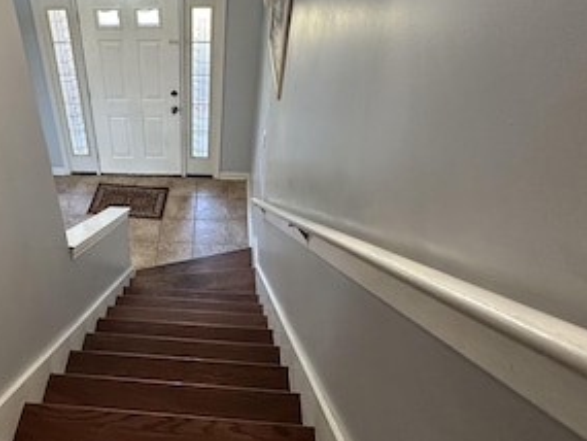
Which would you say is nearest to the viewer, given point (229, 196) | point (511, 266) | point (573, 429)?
point (573, 429)

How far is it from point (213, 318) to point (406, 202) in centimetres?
223

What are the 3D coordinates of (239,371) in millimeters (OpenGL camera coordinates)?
(-252, -616, -2245)

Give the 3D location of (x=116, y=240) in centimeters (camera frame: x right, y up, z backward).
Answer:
(-113, -12, -321)

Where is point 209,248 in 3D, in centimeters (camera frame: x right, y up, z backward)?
(-81, -24, -476)

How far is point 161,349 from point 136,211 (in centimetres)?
286

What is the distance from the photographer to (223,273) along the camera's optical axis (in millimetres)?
4252

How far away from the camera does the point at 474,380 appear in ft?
2.83

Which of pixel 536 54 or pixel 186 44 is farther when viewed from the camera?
pixel 186 44

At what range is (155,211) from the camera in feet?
17.0

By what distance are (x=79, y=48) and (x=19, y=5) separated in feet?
2.23

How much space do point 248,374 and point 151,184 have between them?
12.2 ft

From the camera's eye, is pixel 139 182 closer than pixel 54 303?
No

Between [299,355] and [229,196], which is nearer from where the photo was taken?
[299,355]

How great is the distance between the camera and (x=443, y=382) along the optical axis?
3.16 ft

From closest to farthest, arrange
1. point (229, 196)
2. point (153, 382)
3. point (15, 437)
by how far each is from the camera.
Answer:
point (15, 437) → point (153, 382) → point (229, 196)

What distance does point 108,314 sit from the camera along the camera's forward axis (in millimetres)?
2943

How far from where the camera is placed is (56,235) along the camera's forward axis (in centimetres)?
197

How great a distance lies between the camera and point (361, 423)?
4.51 feet

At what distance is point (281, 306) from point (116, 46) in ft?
11.2

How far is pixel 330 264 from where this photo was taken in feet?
5.36

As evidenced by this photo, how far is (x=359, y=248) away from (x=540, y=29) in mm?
584

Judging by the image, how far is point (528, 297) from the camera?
733mm
